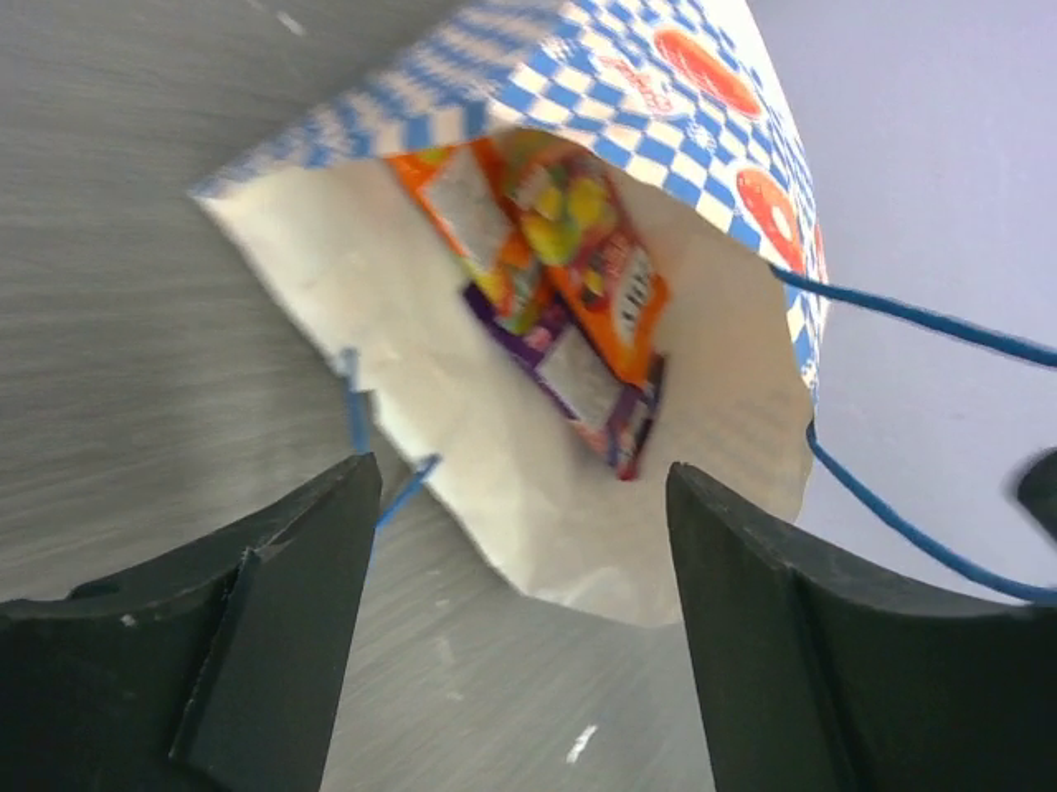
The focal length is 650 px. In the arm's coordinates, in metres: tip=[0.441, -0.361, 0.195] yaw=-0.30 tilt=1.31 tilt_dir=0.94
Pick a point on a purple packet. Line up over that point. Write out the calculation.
Purple packet: at (611, 413)
Where the gripper would land: (187, 511)
Offset right in the picture ~ 0.262 m
Offset up in the picture ~ 0.087 m
Picture right, in the arm's axes = (cos(yaw), sin(yaw)) = (cos(-0.30), sin(-0.30)) = (0.955, -0.296)
Picture up, in the arm's axes = (-sin(yaw), cos(yaw)) = (0.296, 0.955)
Move = offset right * picture right + offset up * picture up = 0.262 * (0.955, -0.296) + 0.087 * (0.296, 0.955) = (0.276, 0.006) m
Goal = tip + move = (0.441, -0.361) + (0.276, 0.006) = (0.717, -0.355) m
Distance to move = sqrt(0.276**2 + 0.006**2) = 0.276 m
Lined up already (within 0.02 m)? 0.276 >= 0.02, so no
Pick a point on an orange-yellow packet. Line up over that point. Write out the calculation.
Orange-yellow packet: at (573, 221)
Where the gripper would land: (187, 511)
Offset right in the picture ~ 0.206 m
Offset up in the picture ~ 0.208 m
Picture right, in the arm's axes = (cos(yaw), sin(yaw)) = (cos(-0.30), sin(-0.30)) = (0.955, -0.296)
Picture up, in the arm's axes = (-sin(yaw), cos(yaw)) = (0.296, 0.955)
Move = offset right * picture right + offset up * picture up = 0.206 * (0.955, -0.296) + 0.208 * (0.296, 0.955) = (0.258, 0.138) m
Goal = tip + move = (0.441, -0.361) + (0.258, 0.138) = (0.699, -0.223) m
Distance to move = sqrt(0.258**2 + 0.138**2) = 0.293 m
Lined up already (within 0.02 m)? 0.293 >= 0.02, so no
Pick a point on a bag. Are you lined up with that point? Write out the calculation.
Bag: at (663, 86)
Where the gripper would land: (187, 511)
Offset right in the picture ~ 0.063 m
Offset up in the picture ~ 0.145 m
Picture right, in the arm's axes = (cos(yaw), sin(yaw)) = (cos(-0.30), sin(-0.30)) = (0.955, -0.296)
Picture up, in the arm's axes = (-sin(yaw), cos(yaw)) = (0.296, 0.955)
Move = offset right * picture right + offset up * picture up = 0.063 * (0.955, -0.296) + 0.145 * (0.296, 0.955) = (0.103, 0.120) m
Goal = tip + move = (0.441, -0.361) + (0.103, 0.120) = (0.544, -0.241) m
Distance to move = sqrt(0.103**2 + 0.120**2) = 0.158 m
Lined up (within 0.02 m)? 0.158 >= 0.02, so no
